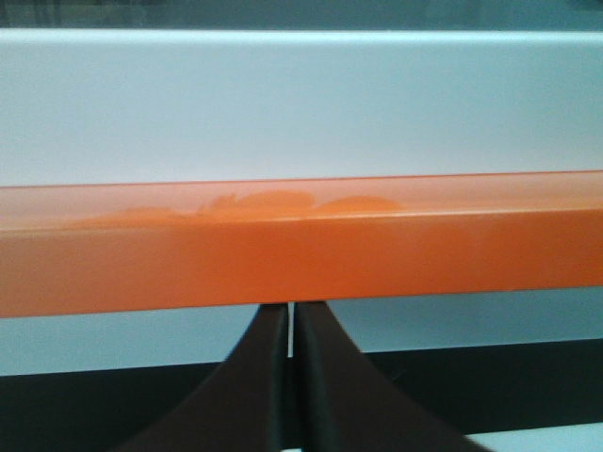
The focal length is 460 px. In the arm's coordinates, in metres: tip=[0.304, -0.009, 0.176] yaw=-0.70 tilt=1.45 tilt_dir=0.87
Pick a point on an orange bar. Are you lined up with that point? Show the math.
Orange bar: pixel (87, 249)
Spot straight below the gripper: (291, 320)
Error right in the image ≈ -0.046 m
Error up in the image ≈ -0.006 m (as if seen from straight overhead; perspective puts the point's pixel above the landing spot)
Image right, in the arm's axes = (cos(yaw), sin(yaw)) = (cos(-0.70), sin(-0.70)) = (0.765, -0.644)
Image up, in the arm's axes = (-sin(yaw), cos(yaw)) = (0.644, 0.765)
Move = error right × image right + error up × image up = -0.046 × (0.765, -0.644) + (-0.006) × (0.644, 0.765) = (-0.039, 0.025) m
Goal = tip + move = (0.304, -0.009) + (-0.039, 0.025) = (0.265, 0.016) m
Length of the move = √((-0.039)² + 0.025²) = 0.046 m
Lined up (within 0.02 m)? 0.046 ≥ 0.02, so no
